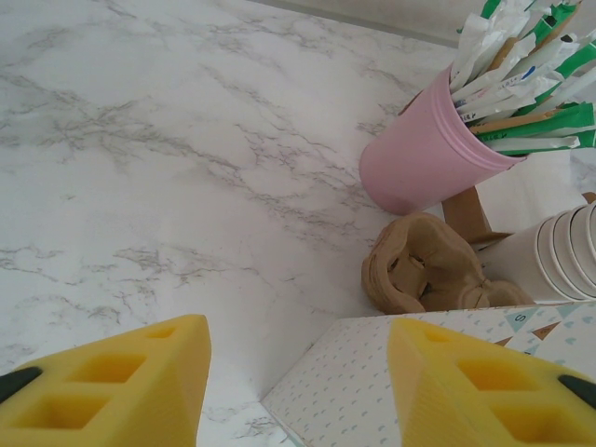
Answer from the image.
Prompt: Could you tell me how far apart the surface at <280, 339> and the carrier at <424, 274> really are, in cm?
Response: That's roughly 16.5 cm.

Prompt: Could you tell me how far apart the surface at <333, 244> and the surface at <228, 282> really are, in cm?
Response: That's roughly 12.2 cm.

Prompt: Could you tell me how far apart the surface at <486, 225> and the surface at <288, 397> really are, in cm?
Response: That's roughly 28.1 cm.

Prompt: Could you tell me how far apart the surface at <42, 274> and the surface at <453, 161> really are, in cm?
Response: That's roughly 36.8 cm.

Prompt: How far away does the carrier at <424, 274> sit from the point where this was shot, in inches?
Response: It's 15.1 in away.

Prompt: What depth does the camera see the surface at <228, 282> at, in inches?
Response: It's roughly 13.8 in from the lens.

